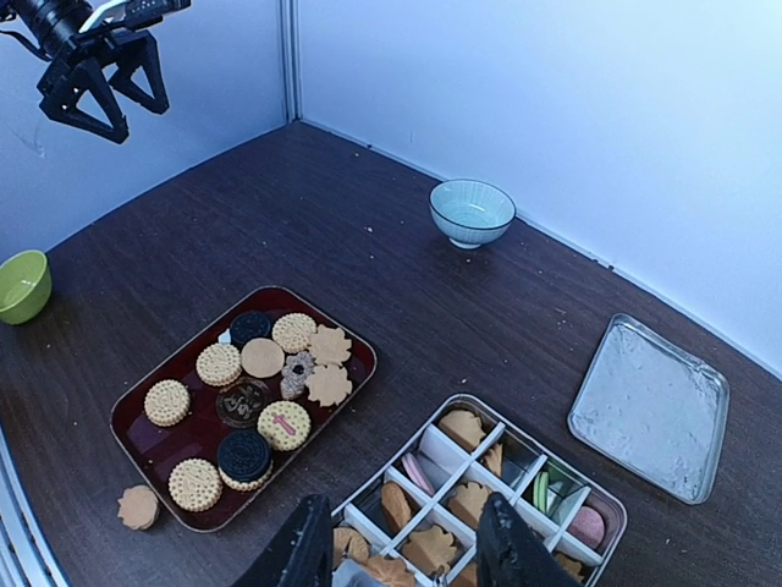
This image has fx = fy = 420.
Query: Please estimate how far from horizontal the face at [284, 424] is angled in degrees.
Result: 3
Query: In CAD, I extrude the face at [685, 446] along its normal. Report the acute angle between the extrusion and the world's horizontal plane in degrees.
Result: 90
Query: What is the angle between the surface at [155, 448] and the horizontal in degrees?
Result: 1
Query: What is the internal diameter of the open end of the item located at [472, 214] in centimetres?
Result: 10.4
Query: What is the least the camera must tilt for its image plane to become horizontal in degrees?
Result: 43
